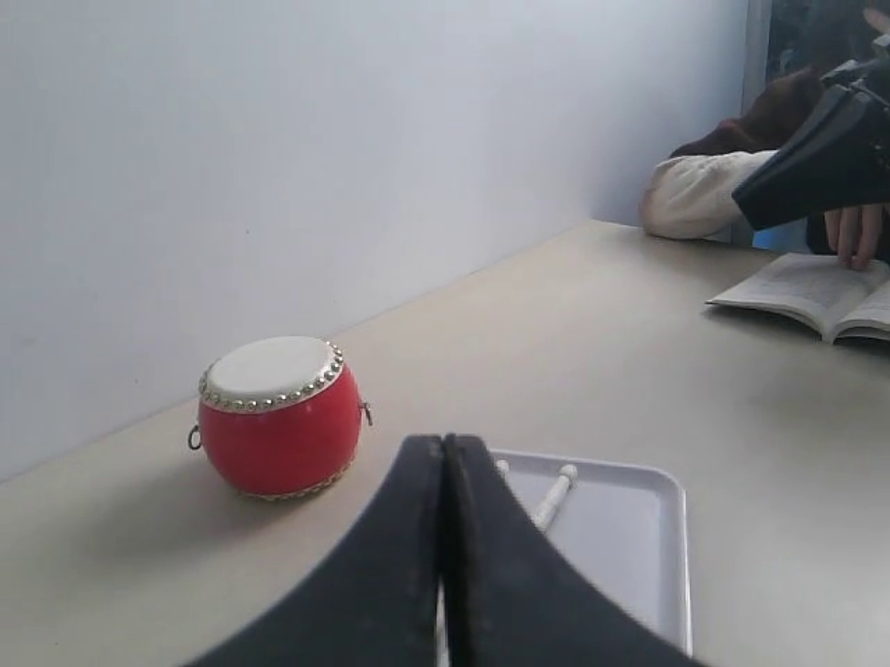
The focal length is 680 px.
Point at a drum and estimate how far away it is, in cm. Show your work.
Location: (277, 413)
Edges: (206, 452), (356, 383)
Apparent size = sqrt((356 - 206)**2 + (452 - 383)**2) = 165 px
Real size ~ 13.4 cm
Depth = focal length * real size / apparent size = 680 * 13.4 / 165 = 55.2 cm
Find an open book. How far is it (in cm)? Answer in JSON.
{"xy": [819, 292], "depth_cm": 77.3}
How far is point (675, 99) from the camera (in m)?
1.28
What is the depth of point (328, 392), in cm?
56.1
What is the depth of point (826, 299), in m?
0.75
